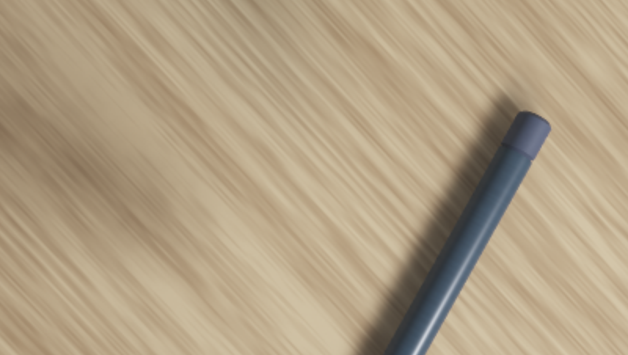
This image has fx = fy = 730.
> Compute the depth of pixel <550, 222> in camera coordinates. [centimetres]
19.2
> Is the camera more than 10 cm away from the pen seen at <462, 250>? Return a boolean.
True
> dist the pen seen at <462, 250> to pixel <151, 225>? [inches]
3.1
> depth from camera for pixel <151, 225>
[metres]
0.189
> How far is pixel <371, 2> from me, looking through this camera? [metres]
0.191
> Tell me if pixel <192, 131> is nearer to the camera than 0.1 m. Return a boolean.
False
